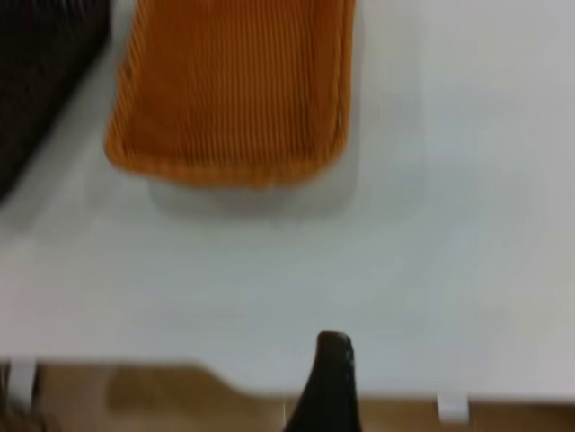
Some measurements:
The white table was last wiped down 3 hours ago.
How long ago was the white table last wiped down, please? 3 hours ago
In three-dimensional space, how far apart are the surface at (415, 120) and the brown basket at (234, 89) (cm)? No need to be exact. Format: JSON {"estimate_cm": 18}
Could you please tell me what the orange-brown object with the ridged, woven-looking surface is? A basket
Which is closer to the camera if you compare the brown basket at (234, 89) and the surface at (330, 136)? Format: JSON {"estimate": "surface at (330, 136)"}
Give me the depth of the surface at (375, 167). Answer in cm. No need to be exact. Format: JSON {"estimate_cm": 49}
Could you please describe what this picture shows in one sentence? A slightly blurry view from above shows an orange-brown woven basket on a white tabletop, with a dark object at the upper left, a black gripper finger at the bottom, and a brown floor beyond the table's edge.
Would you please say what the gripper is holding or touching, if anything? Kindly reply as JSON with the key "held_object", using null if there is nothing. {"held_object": null}
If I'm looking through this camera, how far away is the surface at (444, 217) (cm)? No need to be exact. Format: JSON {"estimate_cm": 46}
